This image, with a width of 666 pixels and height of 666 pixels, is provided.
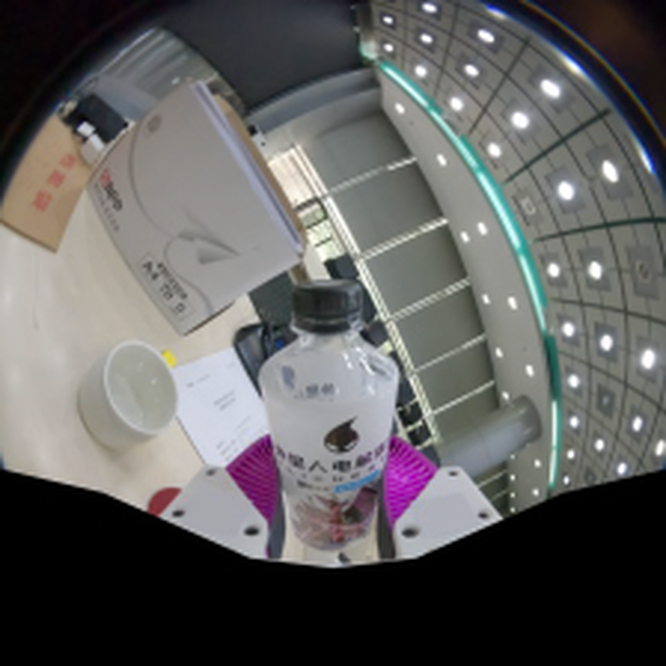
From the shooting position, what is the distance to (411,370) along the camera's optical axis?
18.089 ft

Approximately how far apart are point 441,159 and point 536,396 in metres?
4.390

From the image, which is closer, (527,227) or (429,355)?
(527,227)

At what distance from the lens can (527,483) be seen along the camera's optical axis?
4249mm

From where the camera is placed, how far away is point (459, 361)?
541.0 cm

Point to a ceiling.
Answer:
(536, 135)

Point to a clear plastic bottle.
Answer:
[328, 417]

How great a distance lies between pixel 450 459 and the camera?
12.552 ft

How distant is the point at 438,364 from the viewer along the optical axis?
5.448 m

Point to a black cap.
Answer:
(322,304)

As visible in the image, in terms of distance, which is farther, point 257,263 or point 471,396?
point 471,396

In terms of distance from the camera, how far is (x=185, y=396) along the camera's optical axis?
0.303 metres

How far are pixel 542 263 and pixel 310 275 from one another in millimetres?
2656

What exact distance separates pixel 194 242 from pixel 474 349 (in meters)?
6.082

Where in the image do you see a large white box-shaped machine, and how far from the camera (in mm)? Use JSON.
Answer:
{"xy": [185, 185], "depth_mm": 226}

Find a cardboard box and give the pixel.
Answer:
(46, 194)

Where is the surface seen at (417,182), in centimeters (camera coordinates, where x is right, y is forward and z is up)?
(164.2, 433.8, 294.0)

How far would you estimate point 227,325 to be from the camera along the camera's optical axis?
48.8 centimetres

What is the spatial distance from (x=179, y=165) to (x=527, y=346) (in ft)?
15.140

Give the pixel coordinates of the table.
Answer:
(75,283)

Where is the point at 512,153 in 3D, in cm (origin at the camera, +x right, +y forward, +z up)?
(179.6, 160.6, 179.8)

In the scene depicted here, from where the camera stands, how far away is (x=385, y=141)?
406.5cm

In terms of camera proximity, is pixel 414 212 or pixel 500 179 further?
pixel 414 212
